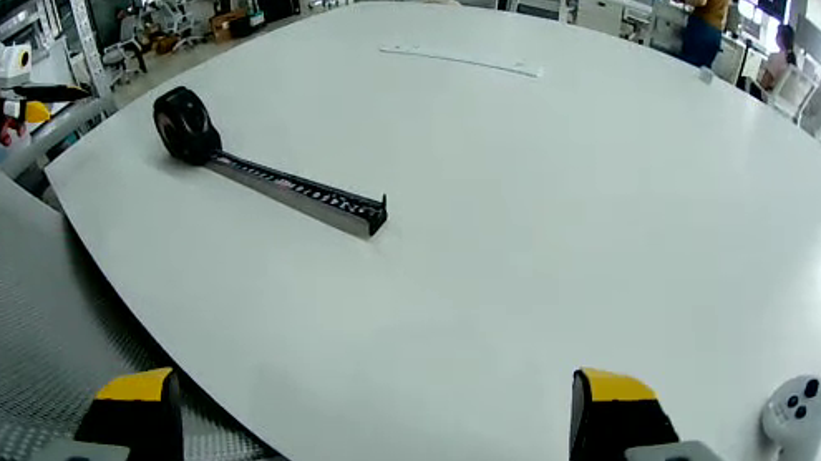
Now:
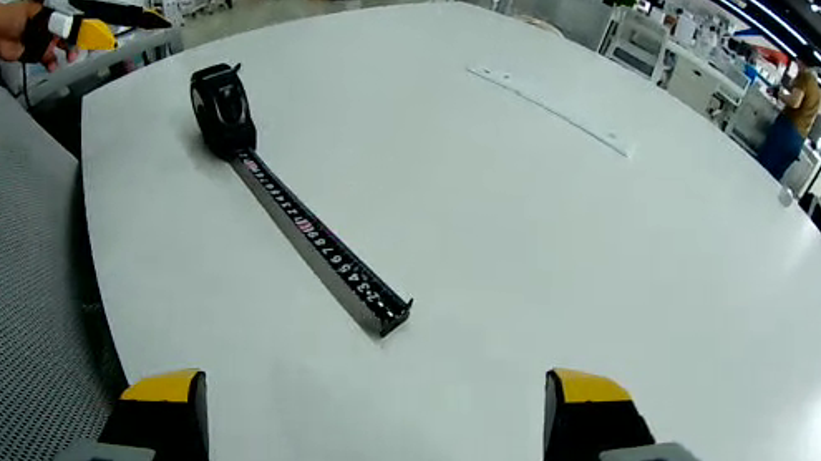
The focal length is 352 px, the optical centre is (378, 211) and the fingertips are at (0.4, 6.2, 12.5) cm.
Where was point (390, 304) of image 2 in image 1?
[369, 208]
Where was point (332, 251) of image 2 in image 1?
[311, 191]
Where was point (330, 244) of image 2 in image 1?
[308, 187]
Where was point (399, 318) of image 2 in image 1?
[381, 217]
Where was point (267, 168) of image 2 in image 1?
[237, 157]
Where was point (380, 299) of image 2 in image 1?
[360, 207]
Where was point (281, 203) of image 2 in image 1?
[258, 176]
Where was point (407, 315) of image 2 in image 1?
[386, 214]
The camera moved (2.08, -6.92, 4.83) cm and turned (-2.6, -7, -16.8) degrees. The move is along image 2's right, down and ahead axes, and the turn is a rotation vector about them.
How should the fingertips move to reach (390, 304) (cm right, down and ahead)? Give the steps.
Match in image 1: (369, 208)
Lens distortion: small
With the camera's turn undone = (369, 208) rotated by (2.6, 7, 16.8) degrees = (415, 196)
Shift in y = 196 - 304 = -108 px
Pixels from centre = 196 - 211 = -15 px
Depth = (focal length * move down - pixels from centre * move ahead) / shift = (352 * (-6.92) - (-15) * 4.83) / (-108) = (-2435.84 - (-72.45)) / (-108) = -2363.39 / (-108) = 21.9 cm
Right of the camera = (x - centre x) * depth / focal length = (390 - 378) * 21.9 / 352 = 0.7 cm
Down from the camera = (y - centre y) * depth / focal length = (304 - 211) * 21.9 / 352 = 5.8 cm
Offset = (right, down, depth) - fingertips = (0.7, 5.8, 21.9) - (0.4, 6.2, 12.5) = (0.3, -0.4, 9.4) cm
Is that point where the fingertips would close? no
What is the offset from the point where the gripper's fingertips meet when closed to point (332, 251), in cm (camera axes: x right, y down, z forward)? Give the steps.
Match in image 1: (311, 191)
Lens distortion: small
With the camera's turn undone = (311, 191) rotated by (2.6, 7, 16.8) degrees = (365, 163)
Shift in y = 163 - 251 = -88 px
Pixels from centre = 163 - 211 = -48 px
Depth = (focal length * move down - pixels from centre * move ahead) / shift = (352 * (-6.92) - (-48) * 4.83) / (-88) = (-2435.84 - (-231.84)) / (-88) = -2204 / (-88) = 25.0 cm
Right of the camera = (x - centre x) * depth / focal length = (332 - 378) * 25.0 / 352 = -3.3 cm
Down from the camera = (y - centre y) * depth / focal length = (251 - 211) * 25.0 / 352 = 2.8 cm
Offset = (right, down, depth) - fingertips = (-3.3, 2.8, 25.0) - (0.4, 6.2, 12.5) = (-3.7, -3.4, 12.5) cm
Is that point where the fingertips would close? no
